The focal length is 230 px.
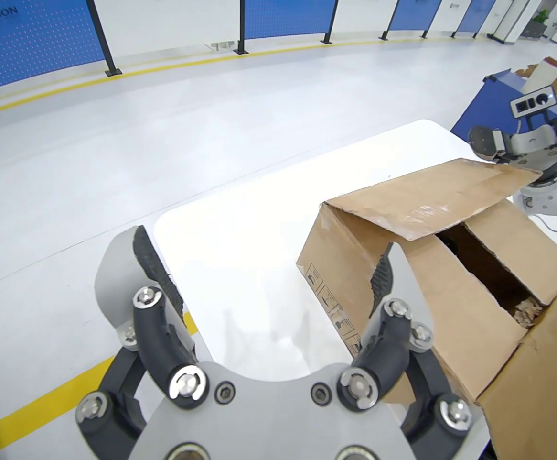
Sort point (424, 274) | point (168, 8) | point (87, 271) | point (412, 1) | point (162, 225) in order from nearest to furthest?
point (424, 274)
point (162, 225)
point (87, 271)
point (168, 8)
point (412, 1)

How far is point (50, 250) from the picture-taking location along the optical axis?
1.021 m

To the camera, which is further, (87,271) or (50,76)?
(50,76)

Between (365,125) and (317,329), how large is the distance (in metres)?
2.194

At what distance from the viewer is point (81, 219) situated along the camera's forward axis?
1140 mm

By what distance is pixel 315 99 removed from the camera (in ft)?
7.375

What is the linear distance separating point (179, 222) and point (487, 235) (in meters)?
0.483

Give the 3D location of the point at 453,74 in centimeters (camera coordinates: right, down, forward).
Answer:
(277.0, -246.8, 352.1)

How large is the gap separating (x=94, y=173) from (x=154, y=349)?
1.708m

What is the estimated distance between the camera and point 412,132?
0.768 meters

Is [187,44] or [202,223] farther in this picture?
[187,44]

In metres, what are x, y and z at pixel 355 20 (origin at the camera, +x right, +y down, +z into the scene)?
(1.179, -3.216, 3.417)

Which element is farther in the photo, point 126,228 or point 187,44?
point 187,44

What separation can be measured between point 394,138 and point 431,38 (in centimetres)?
641.5

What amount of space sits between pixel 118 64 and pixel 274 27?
1873 mm

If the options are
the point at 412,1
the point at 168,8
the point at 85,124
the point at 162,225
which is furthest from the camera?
the point at 412,1

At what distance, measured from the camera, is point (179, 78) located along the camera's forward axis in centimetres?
214.1

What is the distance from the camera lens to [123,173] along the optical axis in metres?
1.356

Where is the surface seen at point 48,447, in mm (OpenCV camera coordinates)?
(-800, 756, 643)

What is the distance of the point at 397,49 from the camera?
12.402 ft

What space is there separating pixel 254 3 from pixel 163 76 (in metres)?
1.335

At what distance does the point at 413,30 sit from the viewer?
4.310m

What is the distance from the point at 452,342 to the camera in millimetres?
210
